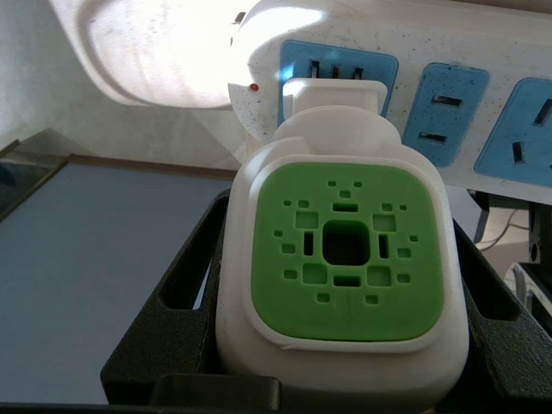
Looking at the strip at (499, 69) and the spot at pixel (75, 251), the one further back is the spot at pixel (75, 251).
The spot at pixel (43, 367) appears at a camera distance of 0.89 m.
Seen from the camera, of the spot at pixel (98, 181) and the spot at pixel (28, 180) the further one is the spot at pixel (28, 180).
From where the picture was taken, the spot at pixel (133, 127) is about 1.33 m away.
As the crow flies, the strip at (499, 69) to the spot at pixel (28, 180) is 1.90 m.
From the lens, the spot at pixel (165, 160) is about 1.39 m away.
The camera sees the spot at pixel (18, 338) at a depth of 0.95 m.
